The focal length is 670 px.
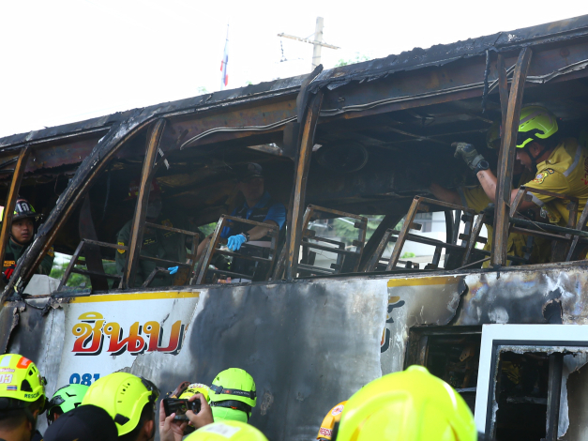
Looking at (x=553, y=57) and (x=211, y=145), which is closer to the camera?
(x=553, y=57)

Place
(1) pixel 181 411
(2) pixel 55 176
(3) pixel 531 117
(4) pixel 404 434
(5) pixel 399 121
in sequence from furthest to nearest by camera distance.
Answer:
1. (2) pixel 55 176
2. (5) pixel 399 121
3. (3) pixel 531 117
4. (1) pixel 181 411
5. (4) pixel 404 434

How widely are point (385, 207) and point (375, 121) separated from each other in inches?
98.2

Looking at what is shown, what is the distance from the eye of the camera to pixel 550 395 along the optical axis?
127 inches

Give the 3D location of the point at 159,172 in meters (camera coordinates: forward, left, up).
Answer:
(8.36, 1.67, 0.60)

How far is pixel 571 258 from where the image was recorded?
4483 millimetres

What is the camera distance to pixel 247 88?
226 inches

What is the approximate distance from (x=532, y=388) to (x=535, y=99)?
2031 mm

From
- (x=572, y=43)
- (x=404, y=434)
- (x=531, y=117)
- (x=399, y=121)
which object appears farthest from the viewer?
(x=399, y=121)

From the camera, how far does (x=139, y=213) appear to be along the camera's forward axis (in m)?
6.29

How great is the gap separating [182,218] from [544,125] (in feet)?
18.7

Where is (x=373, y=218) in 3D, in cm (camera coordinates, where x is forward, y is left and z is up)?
(2537, -301, 9)

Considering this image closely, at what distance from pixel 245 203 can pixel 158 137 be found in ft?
5.94

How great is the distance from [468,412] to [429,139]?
5376 mm

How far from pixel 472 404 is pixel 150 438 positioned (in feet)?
6.82

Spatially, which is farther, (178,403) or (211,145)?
(211,145)

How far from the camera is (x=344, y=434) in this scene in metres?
1.31

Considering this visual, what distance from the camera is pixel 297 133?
17.6 feet

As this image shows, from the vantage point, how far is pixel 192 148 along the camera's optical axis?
22.2 feet

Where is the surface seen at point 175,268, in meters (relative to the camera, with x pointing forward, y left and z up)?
(7.17, 1.26, -0.52)

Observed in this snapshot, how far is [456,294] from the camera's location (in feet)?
13.2

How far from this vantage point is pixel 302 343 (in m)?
4.74

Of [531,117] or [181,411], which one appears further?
[531,117]
